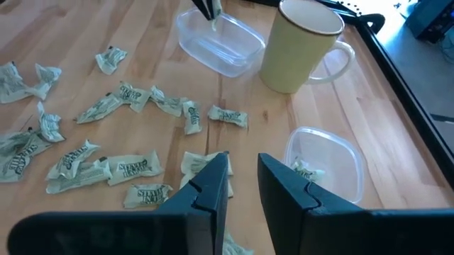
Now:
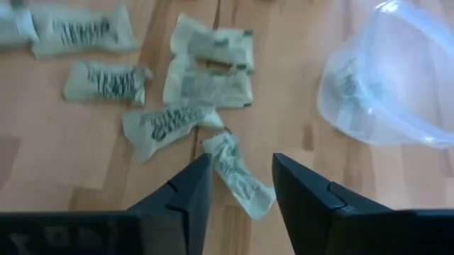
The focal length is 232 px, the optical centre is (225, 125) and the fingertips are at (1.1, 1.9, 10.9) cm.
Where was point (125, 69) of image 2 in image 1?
[156, 186]
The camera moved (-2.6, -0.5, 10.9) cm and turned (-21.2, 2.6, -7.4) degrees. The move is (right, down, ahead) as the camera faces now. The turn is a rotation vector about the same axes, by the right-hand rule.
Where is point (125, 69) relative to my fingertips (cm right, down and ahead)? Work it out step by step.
Match in image 1: (156, 186)
Lens distortion: small
Without the rotation = (156, 186) rotated by (21.2, -2.6, 7.4) degrees = (144, 89)
Disparity in y = 89 - 69 = 20 px
Pixels from centre = 89 - 125 = -36 px
Depth = (focal length * move down - pixels from centre * move ahead) / disparity = (232 * (-0.5) - (-36) * 10.9) / 20 = (-116 - (-392.4)) / 20 = 276.4 / 20 = 13.8 cm
Right of the camera = (x - centre x) * depth / focal length = (125 - 225) * 13.8 / 232 = -5.9 cm
Down from the camera = (y - centre y) * depth / focal length = (69 - 125) * 13.8 / 232 = -3.3 cm
Offset = (right, down, depth) - fingertips = (-5.9, -3.3, 13.8) - (1.1, 1.9, 10.9) = (-7.0, -5.2, 2.9) cm
Would closing now pinch that exact spot? no
